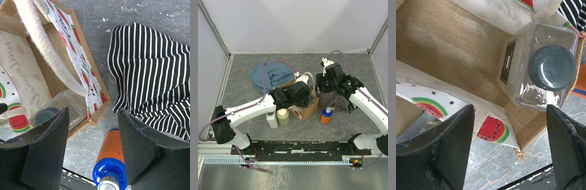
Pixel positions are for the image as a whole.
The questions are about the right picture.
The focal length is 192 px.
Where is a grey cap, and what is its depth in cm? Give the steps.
Location: (551, 67)
Edge pixels: (528, 68), (575, 68)
Apparent size = 575 - 528 = 47 px
Actual size: about 3.6 cm
Depth = focal length * actual size / apparent size = 192 * 3.6 / 47 = 14.7 cm
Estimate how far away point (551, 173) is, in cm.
35.4
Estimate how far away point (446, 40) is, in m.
0.295
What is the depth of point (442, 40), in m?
0.293
